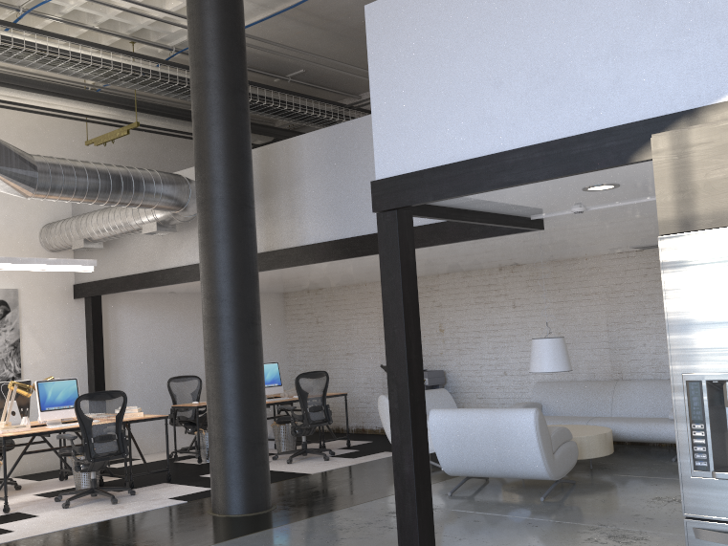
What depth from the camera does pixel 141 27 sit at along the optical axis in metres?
9.78

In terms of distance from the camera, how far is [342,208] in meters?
8.05

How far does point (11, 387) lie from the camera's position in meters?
8.22

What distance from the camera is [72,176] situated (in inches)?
287

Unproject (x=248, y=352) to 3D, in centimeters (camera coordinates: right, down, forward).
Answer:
(-101, 69, 734)

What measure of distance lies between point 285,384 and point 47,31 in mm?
7022

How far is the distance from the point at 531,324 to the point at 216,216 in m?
5.22

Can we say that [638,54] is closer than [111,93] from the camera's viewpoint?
Yes

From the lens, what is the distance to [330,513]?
705cm

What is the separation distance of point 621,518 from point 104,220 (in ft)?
21.3

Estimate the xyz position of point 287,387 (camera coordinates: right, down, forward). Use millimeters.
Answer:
(-1264, 1894, 13924)

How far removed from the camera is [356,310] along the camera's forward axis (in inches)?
513

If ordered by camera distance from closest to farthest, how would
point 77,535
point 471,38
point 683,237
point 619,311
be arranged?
point 683,237, point 471,38, point 77,535, point 619,311

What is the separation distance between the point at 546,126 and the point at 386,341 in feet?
5.13

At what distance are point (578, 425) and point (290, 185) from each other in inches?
155

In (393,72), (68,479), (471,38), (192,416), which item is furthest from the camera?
(192,416)

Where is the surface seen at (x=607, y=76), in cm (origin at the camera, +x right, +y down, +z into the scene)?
(120, -97, 427)

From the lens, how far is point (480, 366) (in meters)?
11.6

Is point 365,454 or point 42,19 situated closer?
point 42,19

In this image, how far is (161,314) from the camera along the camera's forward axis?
12.1 meters

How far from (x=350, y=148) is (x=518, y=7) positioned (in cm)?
355

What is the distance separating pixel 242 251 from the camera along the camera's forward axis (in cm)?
741

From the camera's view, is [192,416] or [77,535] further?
[192,416]
